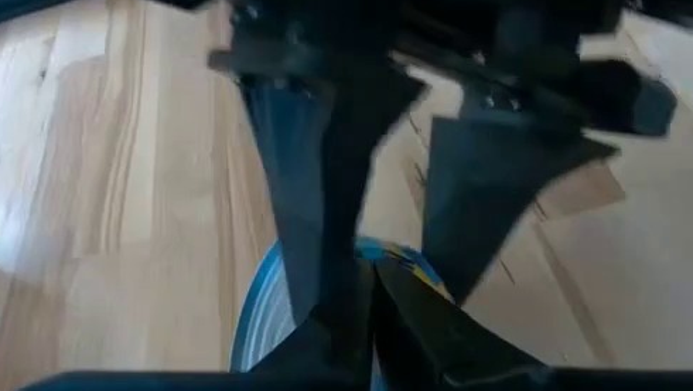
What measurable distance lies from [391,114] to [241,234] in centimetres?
13.9

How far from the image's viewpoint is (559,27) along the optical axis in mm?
123

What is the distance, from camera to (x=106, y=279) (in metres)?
0.222

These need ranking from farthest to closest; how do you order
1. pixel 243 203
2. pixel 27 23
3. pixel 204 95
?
1. pixel 27 23
2. pixel 204 95
3. pixel 243 203

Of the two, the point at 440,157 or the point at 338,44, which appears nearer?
the point at 338,44

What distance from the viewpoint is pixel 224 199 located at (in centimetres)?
23.7

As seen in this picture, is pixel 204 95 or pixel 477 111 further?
pixel 204 95

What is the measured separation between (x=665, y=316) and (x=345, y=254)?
0.135 metres

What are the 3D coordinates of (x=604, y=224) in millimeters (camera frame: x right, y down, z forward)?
(109, 12, 195)

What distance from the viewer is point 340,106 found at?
98 mm

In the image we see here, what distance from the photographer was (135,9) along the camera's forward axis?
13.94 inches

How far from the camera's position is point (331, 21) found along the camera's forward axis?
0.298ft

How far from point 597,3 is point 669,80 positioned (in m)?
0.147

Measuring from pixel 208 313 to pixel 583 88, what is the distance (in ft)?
0.562

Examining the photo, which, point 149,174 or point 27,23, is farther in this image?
point 27,23

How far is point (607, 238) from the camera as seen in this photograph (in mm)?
192

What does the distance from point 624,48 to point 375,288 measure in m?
0.236

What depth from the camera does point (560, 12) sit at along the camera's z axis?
0.120m

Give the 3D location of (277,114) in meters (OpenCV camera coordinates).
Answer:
(-0.018, -0.021, 0.116)

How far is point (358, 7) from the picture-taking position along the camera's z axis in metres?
0.093

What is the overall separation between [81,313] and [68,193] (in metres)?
0.081

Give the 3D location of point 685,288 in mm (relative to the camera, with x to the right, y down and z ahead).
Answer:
(129, 35, 176)

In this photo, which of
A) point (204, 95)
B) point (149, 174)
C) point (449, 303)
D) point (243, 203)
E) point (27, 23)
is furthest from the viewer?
point (27, 23)
